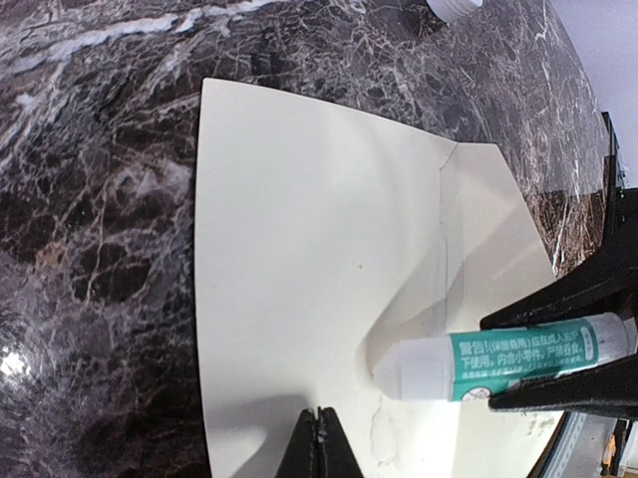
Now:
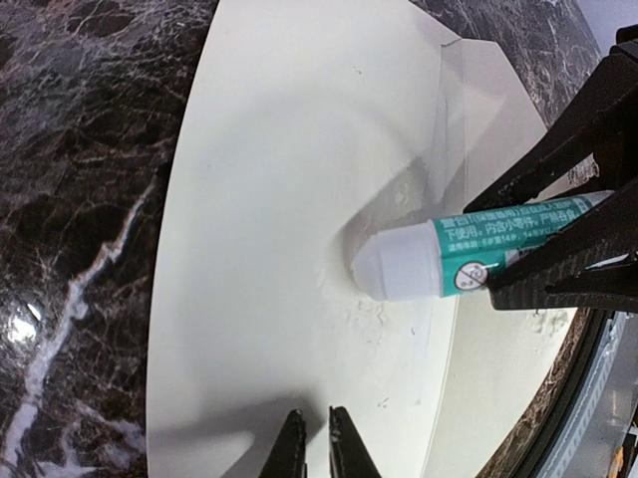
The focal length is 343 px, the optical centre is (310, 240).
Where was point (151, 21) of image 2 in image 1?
[171, 268]
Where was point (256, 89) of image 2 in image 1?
[301, 322]
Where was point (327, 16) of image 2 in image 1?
[356, 195]
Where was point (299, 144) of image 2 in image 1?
[344, 362]
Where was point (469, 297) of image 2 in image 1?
[476, 408]
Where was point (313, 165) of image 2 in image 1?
[357, 374]
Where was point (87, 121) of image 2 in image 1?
[146, 402]
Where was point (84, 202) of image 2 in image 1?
[170, 466]
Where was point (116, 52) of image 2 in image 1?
[146, 319]
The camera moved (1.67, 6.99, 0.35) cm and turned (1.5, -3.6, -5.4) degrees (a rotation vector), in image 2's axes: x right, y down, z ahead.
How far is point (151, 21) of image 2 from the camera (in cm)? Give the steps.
In image 1: (171, 268)
Lens distortion: too large to triangulate
Depth ≈ 7.8 cm
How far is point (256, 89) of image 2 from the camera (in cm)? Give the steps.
In image 1: (301, 322)
Lens distortion: too large to triangulate
Depth ≈ 9.2 cm
